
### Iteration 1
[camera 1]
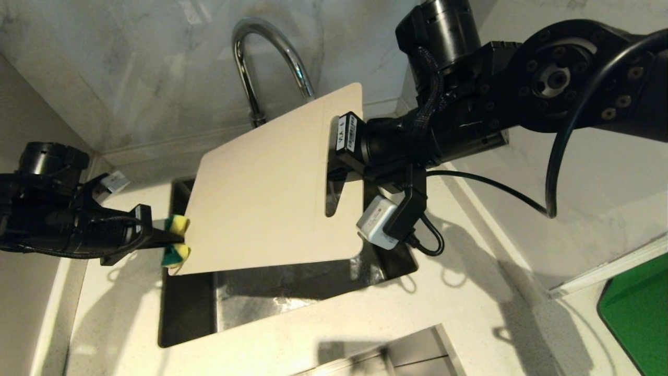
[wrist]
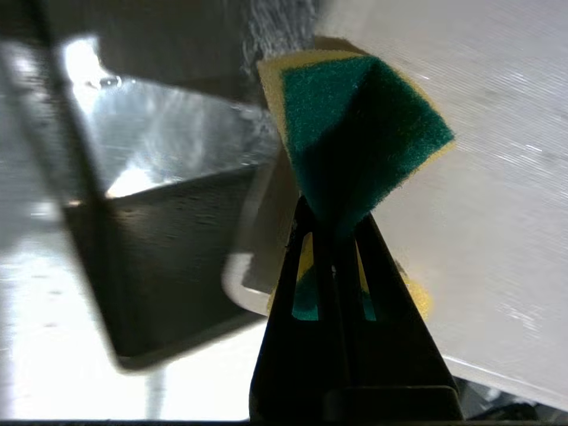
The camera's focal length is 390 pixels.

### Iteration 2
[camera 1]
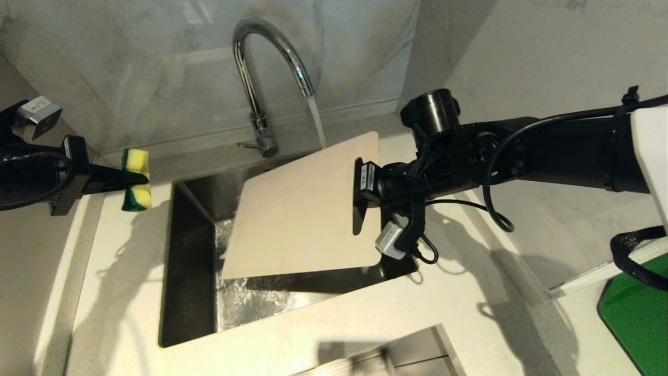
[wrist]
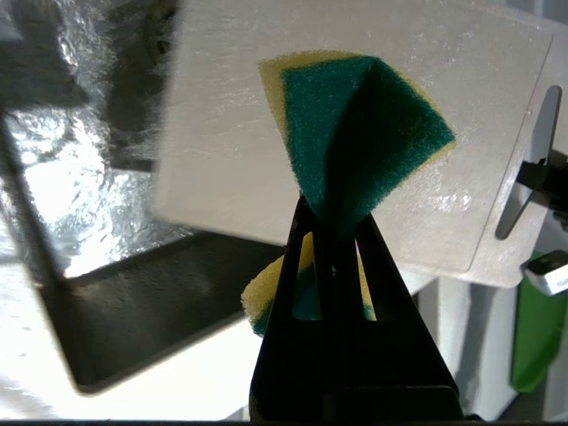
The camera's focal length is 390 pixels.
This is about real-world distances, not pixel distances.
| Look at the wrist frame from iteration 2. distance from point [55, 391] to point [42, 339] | 4 centimeters |

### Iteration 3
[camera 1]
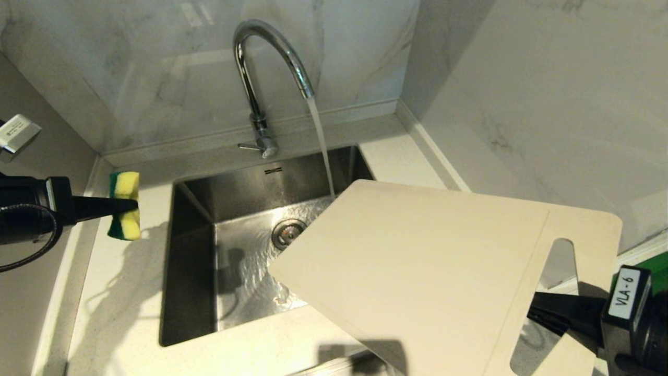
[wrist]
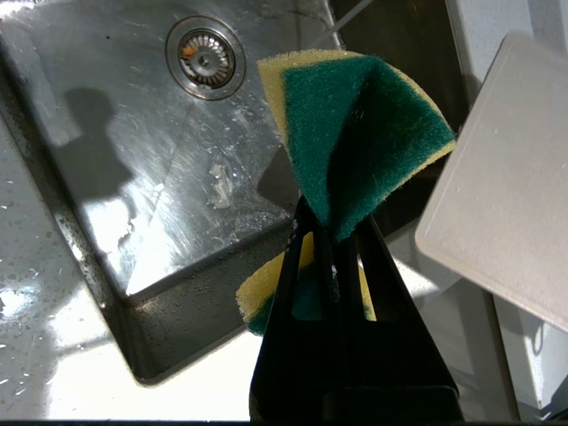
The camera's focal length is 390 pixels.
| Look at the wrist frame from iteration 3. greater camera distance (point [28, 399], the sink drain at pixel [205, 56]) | the sink drain at pixel [205, 56] |
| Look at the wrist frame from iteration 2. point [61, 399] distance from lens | 29 centimeters |
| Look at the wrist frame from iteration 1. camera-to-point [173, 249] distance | 35 centimeters |
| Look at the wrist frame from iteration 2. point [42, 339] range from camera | 28 centimeters |
